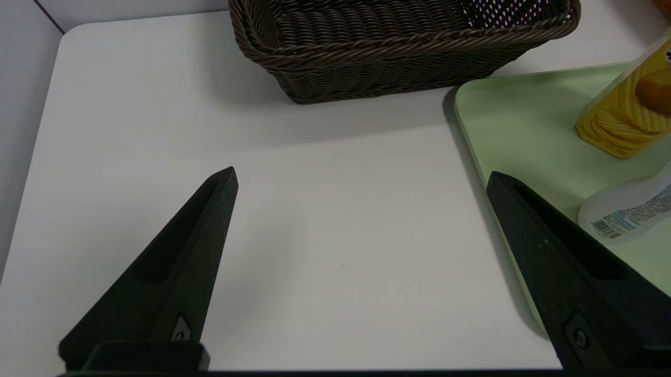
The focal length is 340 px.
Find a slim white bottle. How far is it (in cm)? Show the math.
Location: (620, 212)
Edge pixels: (621, 184), (642, 234)
Size in pixels = √((642 - 621)² + (234 - 184)²) = 54 px
Real size ≈ 4.2 cm
Distance = focal length · real size / size in pixels = 340 · 4.2 / 54 = 26.4 cm
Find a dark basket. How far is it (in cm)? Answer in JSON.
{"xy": [343, 48], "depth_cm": 26.3}
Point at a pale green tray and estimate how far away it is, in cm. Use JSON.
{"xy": [518, 111], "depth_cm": 36.3}
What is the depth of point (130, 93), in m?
0.367
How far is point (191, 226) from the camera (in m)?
0.090
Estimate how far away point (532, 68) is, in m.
0.394
